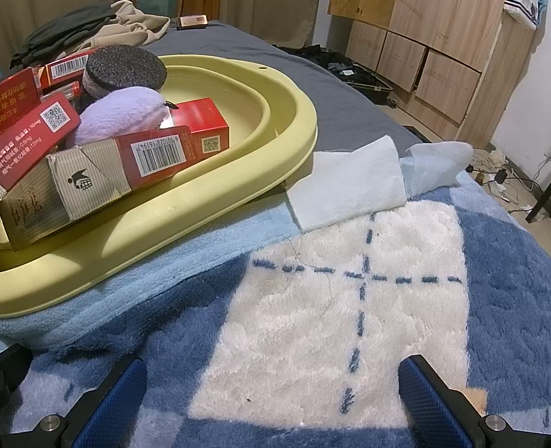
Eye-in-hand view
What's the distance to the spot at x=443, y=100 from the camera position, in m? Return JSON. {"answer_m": 1.31}
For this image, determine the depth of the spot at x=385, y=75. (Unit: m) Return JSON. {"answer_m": 1.57}
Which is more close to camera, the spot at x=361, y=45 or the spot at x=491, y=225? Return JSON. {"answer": "spot at x=491, y=225"}
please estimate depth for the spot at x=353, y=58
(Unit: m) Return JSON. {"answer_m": 1.74}
